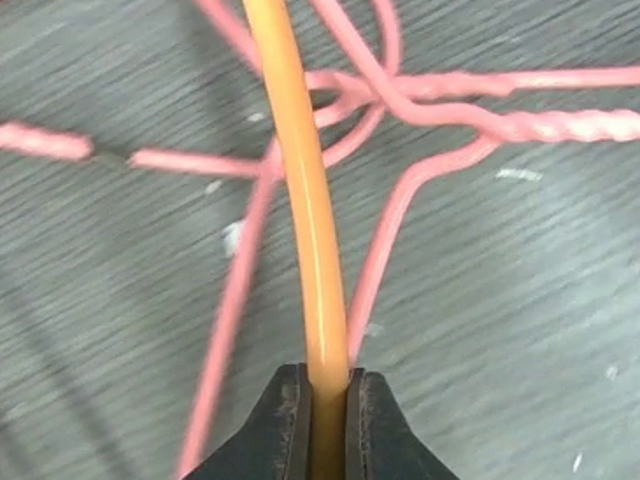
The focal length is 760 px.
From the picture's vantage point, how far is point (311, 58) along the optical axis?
0.174 m

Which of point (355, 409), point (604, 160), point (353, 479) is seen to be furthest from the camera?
point (604, 160)

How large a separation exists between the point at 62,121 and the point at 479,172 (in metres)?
0.097

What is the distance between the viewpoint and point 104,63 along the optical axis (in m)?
0.177

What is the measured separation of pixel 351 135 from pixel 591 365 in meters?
0.078

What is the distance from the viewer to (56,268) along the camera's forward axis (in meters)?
0.181

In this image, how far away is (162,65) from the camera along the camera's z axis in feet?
0.577

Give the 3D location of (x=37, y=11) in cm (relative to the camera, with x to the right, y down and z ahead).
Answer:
(-6.4, -5.1, 17.6)

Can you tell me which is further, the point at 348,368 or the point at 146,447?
the point at 146,447

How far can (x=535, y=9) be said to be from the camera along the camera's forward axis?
171mm

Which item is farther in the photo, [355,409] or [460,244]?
[460,244]

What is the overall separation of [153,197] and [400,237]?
5.8 centimetres

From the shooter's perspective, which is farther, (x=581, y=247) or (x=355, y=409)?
(x=581, y=247)

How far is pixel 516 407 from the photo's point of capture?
0.585 feet

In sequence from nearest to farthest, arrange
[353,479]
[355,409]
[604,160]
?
[353,479]
[355,409]
[604,160]

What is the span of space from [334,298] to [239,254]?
0.060 metres

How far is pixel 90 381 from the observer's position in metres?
0.183

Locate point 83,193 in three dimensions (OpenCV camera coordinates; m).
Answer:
(-0.055, -0.011, 0.179)

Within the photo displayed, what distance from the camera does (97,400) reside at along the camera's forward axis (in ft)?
0.601

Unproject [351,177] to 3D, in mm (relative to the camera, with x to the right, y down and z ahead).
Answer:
(7, -14, 176)

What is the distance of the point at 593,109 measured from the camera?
17.2cm

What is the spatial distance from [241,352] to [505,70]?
0.292 ft

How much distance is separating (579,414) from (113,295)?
4.53 inches
